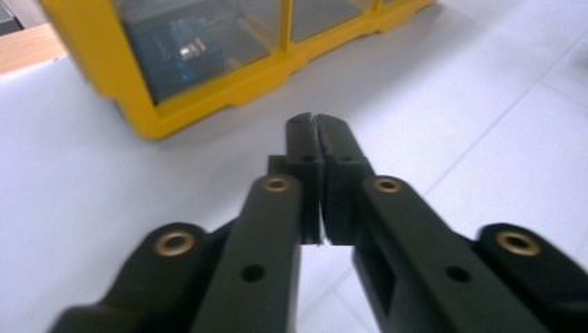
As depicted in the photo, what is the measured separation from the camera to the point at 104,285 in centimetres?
16.3

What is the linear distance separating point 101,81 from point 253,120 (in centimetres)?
10.9

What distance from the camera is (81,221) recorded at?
0.183m

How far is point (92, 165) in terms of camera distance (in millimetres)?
206

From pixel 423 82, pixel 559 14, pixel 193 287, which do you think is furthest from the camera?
pixel 559 14

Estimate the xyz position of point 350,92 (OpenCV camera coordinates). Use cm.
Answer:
(5.1, -6.7, 27.0)

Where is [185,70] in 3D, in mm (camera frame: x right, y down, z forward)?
(-74, -65, 203)

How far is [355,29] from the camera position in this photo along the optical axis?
0.964ft

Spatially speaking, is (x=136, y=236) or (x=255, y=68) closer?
(x=136, y=236)

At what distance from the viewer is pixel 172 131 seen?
217mm

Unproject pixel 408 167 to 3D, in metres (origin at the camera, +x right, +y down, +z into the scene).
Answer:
(0.086, 0.000, 0.227)

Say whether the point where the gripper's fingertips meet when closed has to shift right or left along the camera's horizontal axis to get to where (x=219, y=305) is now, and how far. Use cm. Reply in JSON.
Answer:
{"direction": "left", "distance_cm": 1.7}

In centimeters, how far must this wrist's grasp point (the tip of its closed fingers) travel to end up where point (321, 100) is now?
16.3

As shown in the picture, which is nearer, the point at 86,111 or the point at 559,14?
the point at 86,111

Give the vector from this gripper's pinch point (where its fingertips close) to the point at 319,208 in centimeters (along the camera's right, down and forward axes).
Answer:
(0.3, 1.8, -1.3)

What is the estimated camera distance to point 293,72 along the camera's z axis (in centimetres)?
27.9

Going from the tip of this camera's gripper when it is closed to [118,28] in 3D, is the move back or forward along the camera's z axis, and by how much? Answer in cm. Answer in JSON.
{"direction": "forward", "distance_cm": 3.9}

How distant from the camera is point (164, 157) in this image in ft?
0.705

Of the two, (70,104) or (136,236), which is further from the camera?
(70,104)

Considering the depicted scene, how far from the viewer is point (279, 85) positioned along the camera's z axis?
0.265 m

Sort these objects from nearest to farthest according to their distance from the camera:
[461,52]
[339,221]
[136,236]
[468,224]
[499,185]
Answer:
[339,221] → [136,236] → [468,224] → [499,185] → [461,52]

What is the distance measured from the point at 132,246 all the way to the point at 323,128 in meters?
0.139

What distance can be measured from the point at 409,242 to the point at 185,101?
19.2cm

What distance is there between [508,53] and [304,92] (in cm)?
24.2

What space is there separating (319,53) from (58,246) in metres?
0.245

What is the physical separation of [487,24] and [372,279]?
1.344 feet

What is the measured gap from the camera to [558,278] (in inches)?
2.13
